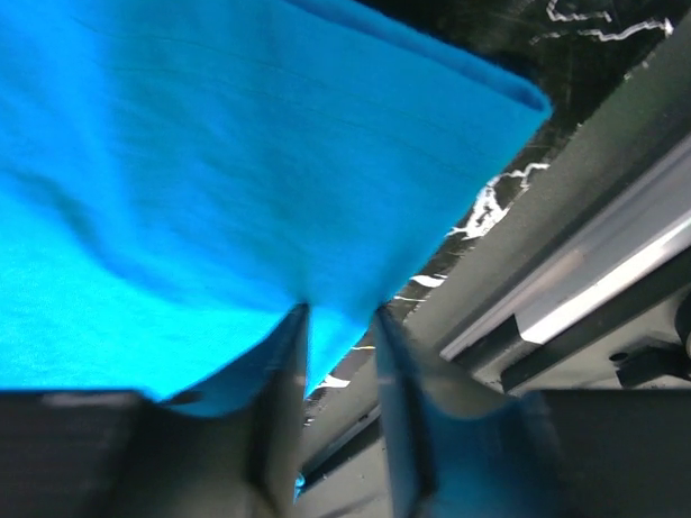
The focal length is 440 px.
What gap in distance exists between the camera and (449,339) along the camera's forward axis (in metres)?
0.193

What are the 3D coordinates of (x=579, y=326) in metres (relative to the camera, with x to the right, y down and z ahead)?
(0.082, 0.024, 0.153)

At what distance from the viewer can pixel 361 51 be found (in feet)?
0.276

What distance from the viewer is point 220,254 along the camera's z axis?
13.1cm

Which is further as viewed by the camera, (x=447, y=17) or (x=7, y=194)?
(x=7, y=194)

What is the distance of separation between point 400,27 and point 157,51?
0.155 feet

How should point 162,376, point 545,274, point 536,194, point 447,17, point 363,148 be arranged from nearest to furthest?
point 447,17 → point 363,148 → point 536,194 → point 545,274 → point 162,376

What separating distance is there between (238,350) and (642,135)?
0.151 m

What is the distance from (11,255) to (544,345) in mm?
185

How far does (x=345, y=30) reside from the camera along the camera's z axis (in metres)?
0.082

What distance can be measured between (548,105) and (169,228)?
101mm

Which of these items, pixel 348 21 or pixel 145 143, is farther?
pixel 145 143

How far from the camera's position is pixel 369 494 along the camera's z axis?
352mm

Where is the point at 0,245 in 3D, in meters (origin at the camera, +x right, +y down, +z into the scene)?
(-0.104, -0.004, 0.132)

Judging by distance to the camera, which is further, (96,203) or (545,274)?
(545,274)

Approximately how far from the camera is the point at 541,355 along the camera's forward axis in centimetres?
16.6

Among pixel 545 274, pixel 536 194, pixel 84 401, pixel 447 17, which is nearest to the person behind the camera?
pixel 84 401

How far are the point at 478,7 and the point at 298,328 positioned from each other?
0.085m

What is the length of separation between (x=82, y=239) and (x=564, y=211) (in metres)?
0.144

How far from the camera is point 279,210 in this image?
117mm

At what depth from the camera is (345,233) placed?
121 mm

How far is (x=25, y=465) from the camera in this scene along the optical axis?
0.101 feet

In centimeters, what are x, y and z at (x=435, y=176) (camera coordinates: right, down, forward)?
(2.1, -2.0, 10.5)
